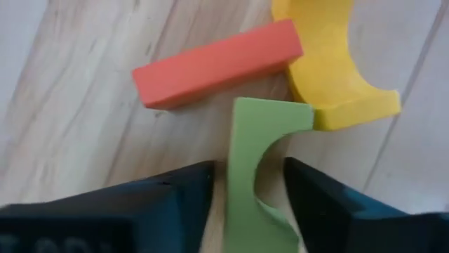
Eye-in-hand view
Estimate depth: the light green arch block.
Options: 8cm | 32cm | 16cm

8cm

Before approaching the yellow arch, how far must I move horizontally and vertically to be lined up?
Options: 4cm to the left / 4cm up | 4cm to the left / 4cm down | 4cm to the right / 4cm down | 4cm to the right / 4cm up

4cm to the right / 4cm up

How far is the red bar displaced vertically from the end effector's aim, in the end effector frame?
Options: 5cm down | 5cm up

5cm up

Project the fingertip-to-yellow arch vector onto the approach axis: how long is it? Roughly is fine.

1cm

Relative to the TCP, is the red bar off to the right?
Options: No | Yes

No

